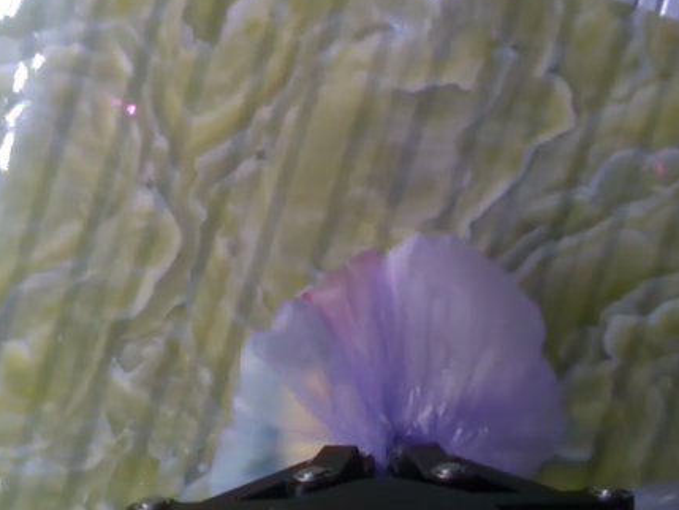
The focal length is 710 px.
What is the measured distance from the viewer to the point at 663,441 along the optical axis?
51.3cm

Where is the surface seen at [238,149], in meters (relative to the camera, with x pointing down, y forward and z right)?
(-0.076, 0.522, -0.072)

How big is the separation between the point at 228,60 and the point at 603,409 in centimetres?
37.2

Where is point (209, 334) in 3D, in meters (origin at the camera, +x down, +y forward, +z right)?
(0.058, 0.528, -0.094)

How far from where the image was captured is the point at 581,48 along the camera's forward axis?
1.663ft

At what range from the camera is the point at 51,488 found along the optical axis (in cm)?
53.9

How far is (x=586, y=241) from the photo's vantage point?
0.51 meters

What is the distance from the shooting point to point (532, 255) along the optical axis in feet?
1.68

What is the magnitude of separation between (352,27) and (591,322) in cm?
27.5

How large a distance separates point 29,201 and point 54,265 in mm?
48

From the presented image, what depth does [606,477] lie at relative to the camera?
517mm

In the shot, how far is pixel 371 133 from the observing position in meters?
0.52

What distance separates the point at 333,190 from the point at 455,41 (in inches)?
5.45

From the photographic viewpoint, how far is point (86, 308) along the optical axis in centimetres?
53.3

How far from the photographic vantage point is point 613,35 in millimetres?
506

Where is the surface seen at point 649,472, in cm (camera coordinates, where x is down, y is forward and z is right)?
(16.1, 51.5, 22.9)

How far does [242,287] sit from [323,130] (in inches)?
5.02

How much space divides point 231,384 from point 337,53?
0.25 meters
